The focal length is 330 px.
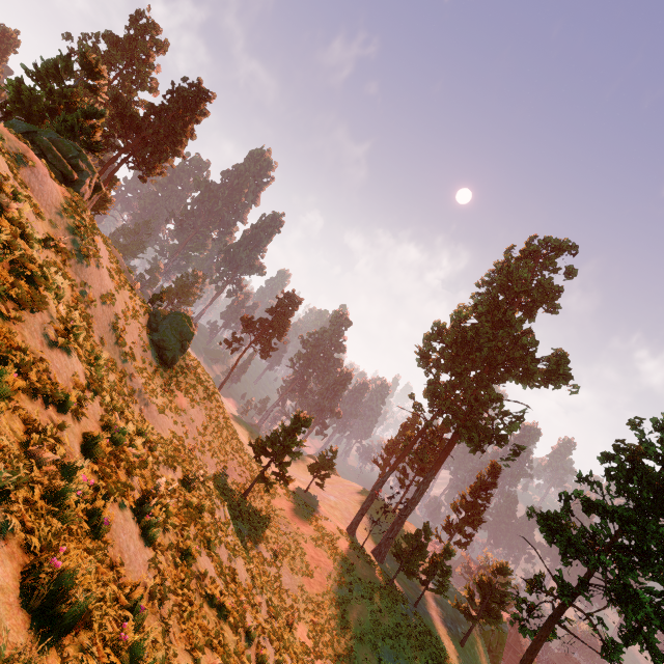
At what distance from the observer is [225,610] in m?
8.41

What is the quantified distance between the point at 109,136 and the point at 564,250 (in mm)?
54891

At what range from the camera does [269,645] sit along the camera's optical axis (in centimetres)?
988

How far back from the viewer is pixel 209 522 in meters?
11.9

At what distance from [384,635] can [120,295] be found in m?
28.9

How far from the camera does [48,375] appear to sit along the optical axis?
555 centimetres

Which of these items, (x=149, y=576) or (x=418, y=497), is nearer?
(x=149, y=576)

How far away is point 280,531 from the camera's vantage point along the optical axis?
27.3 meters

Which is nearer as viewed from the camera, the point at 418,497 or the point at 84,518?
the point at 84,518

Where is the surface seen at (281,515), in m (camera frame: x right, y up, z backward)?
(-4.48, -16.31, -29.56)

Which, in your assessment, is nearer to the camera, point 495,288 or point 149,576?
point 149,576

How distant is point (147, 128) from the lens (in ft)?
139

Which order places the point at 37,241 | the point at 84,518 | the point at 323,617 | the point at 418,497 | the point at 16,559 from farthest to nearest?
the point at 418,497 > the point at 323,617 > the point at 37,241 > the point at 84,518 > the point at 16,559

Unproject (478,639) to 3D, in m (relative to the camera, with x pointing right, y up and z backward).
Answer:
(16.20, -33.94, -36.62)

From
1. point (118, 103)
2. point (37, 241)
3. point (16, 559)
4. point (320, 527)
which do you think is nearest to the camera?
point (16, 559)

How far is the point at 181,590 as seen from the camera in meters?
7.14

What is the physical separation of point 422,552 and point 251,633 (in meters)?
25.0

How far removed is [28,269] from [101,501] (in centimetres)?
439

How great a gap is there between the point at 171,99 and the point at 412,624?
200 ft

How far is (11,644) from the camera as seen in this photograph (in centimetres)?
225

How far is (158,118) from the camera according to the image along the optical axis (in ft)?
127

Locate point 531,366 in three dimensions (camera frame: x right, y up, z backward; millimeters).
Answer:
(18912, -3291, -31438)

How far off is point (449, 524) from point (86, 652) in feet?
171
